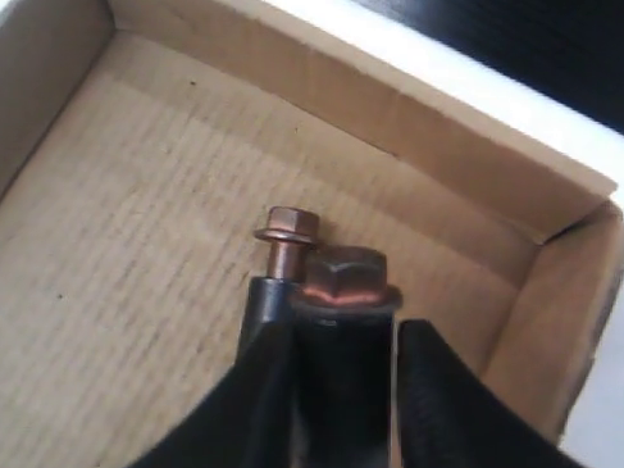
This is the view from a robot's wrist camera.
Q: Which is the closer of the two, the sleeved bolt near 344,363 or point 213,294?
A: sleeved bolt near 344,363
Q: Which is closer to the camera if you compare point 287,455 and point 277,287?
A: point 287,455
Q: Looking at this photo, what's the depth of point 374,430? In meters, please. Leave out the unit.
A: 0.110
Q: Report the depth value at point 312,382. In meters, please. Leave out the unit.
A: 0.109
Q: Could you estimate how far point 241,308 is from the camera? In meters, please. Leave out the unit.
A: 0.183
Q: Looking at this photo, what's the depth of point 484,155? In meters, please. Leave out the unit.
A: 0.161
